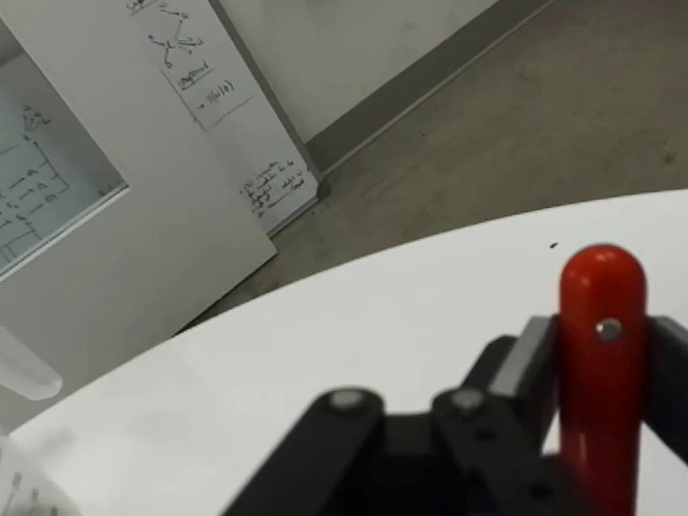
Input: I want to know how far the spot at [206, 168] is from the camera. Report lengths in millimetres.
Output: ~1603 mm
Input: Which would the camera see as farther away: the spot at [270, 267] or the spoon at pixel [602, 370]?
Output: The spot at [270, 267]
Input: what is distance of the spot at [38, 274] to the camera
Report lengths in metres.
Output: ~1.493 m
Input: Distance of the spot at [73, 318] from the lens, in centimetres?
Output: ~155.9 cm
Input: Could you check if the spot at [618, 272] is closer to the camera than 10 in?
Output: Yep
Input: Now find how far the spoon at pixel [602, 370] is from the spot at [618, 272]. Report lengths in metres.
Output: ~0.020 m
